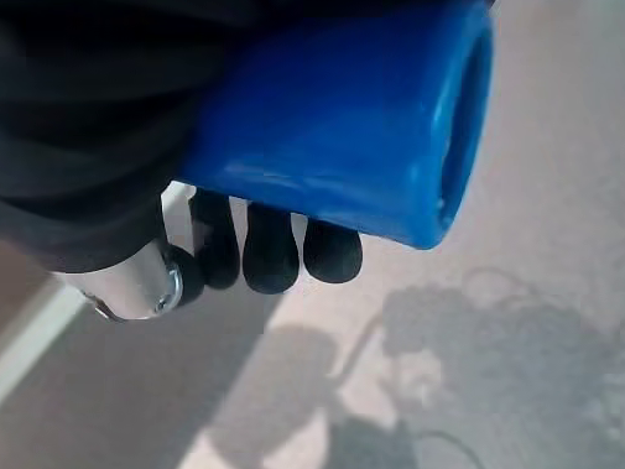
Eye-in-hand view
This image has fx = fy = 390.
Question: Distance of the surface at <583, 37> from the lens? (in mm) Answer in a sentence.
Answer: Looking through the camera, the surface at <583, 37> is about 732 millimeters away.

Question: Distance of the surface at <173, 295> from the lens? (in mm) Answer in a sentence.
Answer: Looking through the camera, the surface at <173, 295> is about 108 millimeters away.

Question: Distance of the surface at <428, 114> from the lens? (in mm) Answer in a sentence.
Answer: Looking through the camera, the surface at <428, 114> is about 66 millimeters away.

Question: Distance of the surface at <270, 46> from the lens? (in mm) Answer in a sentence.
Answer: Looking through the camera, the surface at <270, 46> is about 76 millimeters away.

Question: Distance of the surface at <574, 129> from the lens? (in mm) Answer in a sentence.
Answer: Looking through the camera, the surface at <574, 129> is about 598 millimeters away.

